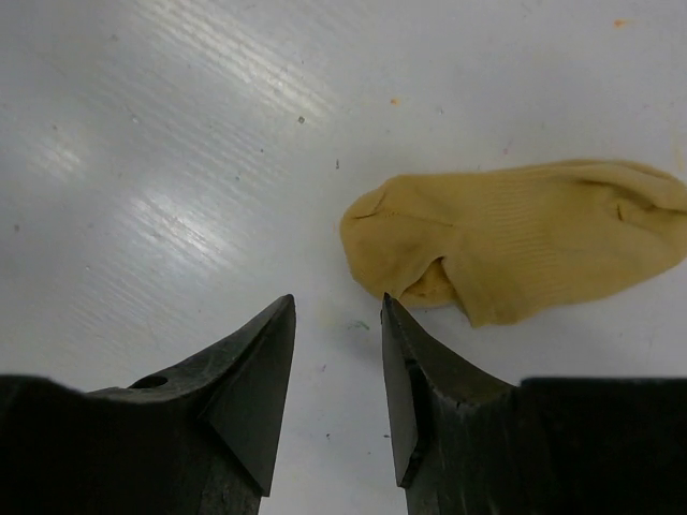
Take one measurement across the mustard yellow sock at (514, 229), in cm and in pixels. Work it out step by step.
Physical span ≈ 7.2 cm
Edge pixels: (509, 169), (523, 317)
Span in the image = √((523 − 509)² + (317 − 169)²) = 149 px
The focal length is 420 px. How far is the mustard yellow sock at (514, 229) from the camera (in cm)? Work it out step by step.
Depth = focal length × physical span ÷ span in the image = 420 × 7.2 ÷ 149 = 20.3 cm
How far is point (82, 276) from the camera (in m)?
0.200
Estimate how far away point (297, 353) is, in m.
0.213
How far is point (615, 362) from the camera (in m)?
0.223
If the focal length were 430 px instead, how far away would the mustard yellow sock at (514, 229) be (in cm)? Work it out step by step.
Depth = focal length × physical span ÷ span in the image = 430 × 7.2 ÷ 149 = 20.8 cm
